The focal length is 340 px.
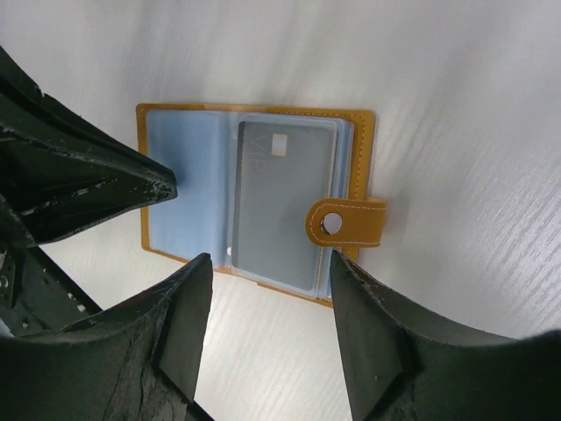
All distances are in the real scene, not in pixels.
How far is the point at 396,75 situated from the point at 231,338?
7.40 inches

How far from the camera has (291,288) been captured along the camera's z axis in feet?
0.63

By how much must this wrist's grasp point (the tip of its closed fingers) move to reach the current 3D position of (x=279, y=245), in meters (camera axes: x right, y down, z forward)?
(0.003, -0.003, 0.040)

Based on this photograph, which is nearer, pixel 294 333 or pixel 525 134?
pixel 525 134

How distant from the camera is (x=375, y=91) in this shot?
16.1cm

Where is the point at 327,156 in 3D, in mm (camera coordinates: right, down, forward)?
(23, -28, 167)

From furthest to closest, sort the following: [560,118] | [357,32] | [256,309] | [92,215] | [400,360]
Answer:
[256,309] → [92,215] → [357,32] → [560,118] → [400,360]

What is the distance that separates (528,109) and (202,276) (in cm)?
14.2

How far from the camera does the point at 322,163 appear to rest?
169mm

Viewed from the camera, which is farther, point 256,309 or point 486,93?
point 256,309

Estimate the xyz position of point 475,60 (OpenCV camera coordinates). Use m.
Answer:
(0.081, -0.063, 0.140)

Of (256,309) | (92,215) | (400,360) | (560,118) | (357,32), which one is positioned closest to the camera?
(400,360)

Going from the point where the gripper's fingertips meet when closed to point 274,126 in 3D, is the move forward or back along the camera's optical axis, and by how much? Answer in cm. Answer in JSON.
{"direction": "forward", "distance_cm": 2.9}

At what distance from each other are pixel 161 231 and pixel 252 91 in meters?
0.11

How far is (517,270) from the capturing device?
0.14 metres

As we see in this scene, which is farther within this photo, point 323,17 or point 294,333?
point 294,333

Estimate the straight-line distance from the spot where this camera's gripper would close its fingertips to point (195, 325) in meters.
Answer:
0.04

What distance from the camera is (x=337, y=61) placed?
0.17 m

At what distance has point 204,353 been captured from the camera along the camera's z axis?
0.25m

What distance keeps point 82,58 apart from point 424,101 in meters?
0.25

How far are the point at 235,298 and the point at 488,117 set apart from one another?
172 mm

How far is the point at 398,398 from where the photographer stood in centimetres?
6.9

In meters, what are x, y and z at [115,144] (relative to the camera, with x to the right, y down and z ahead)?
(-0.090, -0.038, 0.187)

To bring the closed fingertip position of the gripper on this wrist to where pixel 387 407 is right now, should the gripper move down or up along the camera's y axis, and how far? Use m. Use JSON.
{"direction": "down", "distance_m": 0.023}

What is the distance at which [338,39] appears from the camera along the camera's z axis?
0.17 meters

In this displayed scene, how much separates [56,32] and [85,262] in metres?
0.19

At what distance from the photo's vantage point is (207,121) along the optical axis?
7.81 inches
